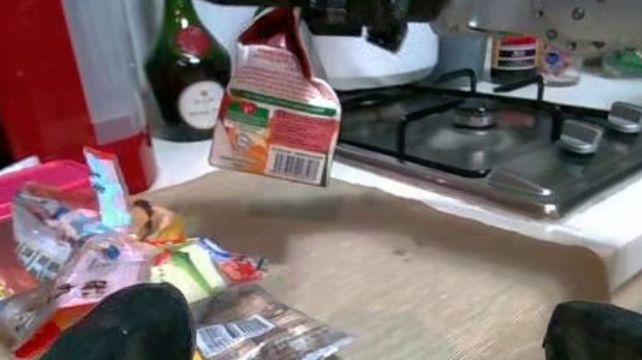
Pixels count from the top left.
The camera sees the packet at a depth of 29 cm.
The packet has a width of 6 cm.
